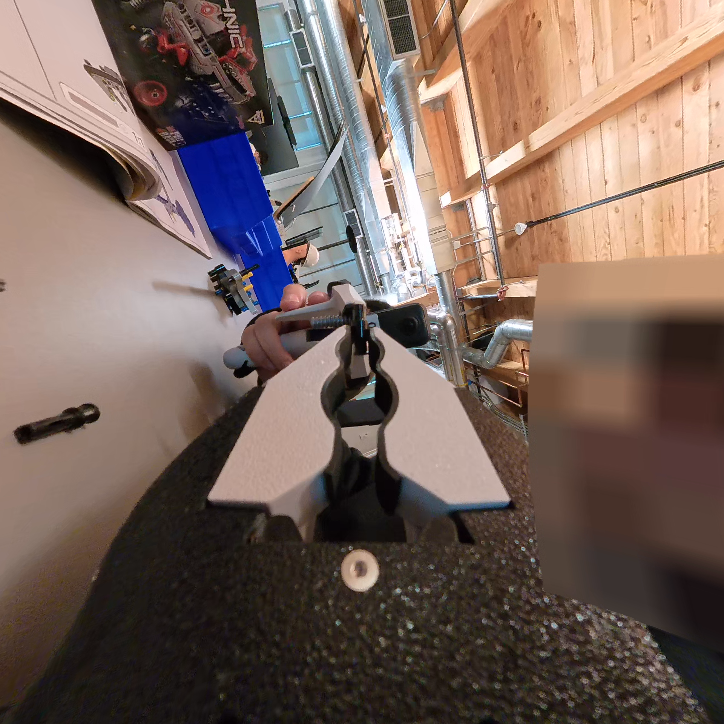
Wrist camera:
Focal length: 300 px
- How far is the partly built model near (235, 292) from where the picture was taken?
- 1.3 ft, roughly.
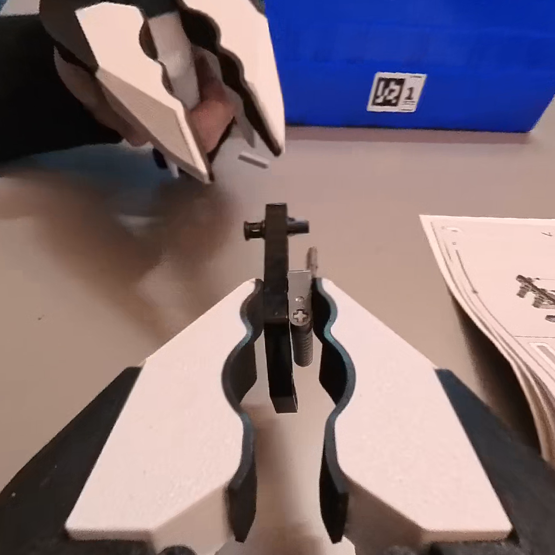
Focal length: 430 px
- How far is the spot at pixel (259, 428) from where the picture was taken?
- 0.6 ft, roughly.
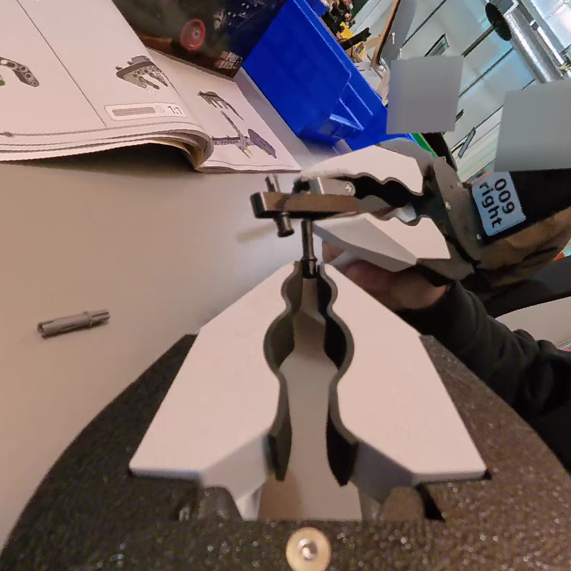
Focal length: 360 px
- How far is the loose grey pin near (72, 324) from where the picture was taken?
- 0.5 ft, roughly.
